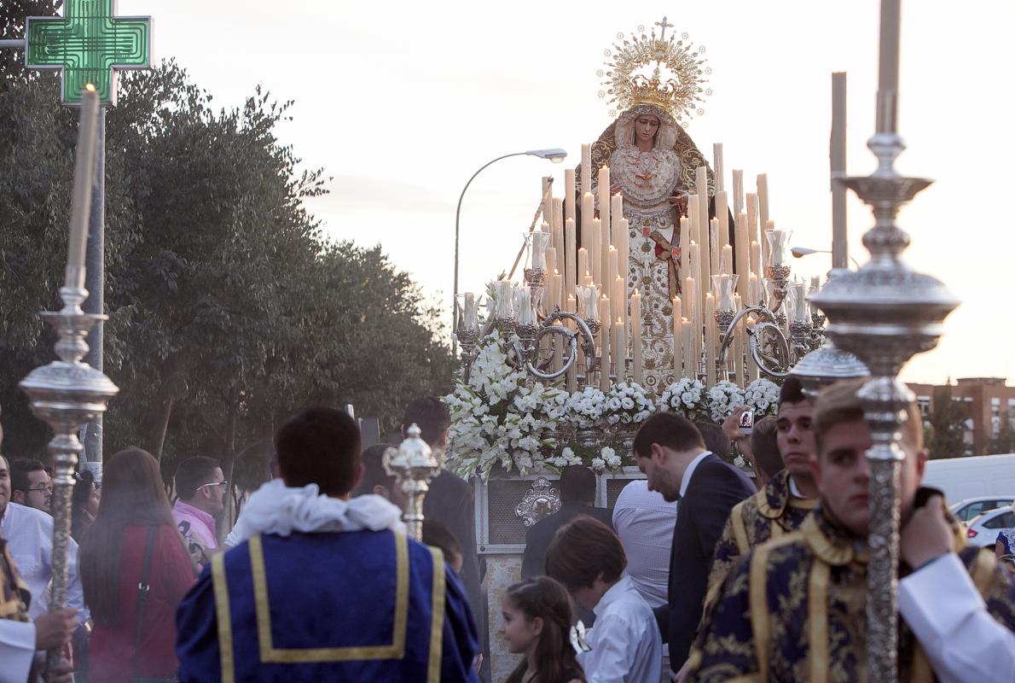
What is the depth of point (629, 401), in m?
10.125
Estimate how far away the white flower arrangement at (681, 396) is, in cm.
1021.1
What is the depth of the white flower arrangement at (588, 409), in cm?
1000.0
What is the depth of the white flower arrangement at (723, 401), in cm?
1014.8
